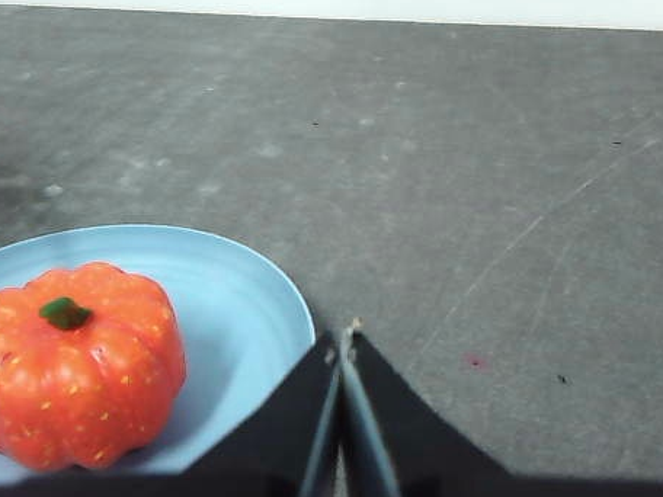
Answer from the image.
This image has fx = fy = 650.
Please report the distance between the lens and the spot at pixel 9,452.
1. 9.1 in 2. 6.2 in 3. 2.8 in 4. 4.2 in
1.
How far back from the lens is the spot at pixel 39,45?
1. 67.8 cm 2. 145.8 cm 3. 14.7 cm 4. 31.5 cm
1.
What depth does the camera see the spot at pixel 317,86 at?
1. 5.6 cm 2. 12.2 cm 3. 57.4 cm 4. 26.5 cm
3.
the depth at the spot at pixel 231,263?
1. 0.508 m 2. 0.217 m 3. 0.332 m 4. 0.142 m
3.
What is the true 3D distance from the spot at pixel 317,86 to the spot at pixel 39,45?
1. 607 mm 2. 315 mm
2.
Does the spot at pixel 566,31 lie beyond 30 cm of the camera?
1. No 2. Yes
2.
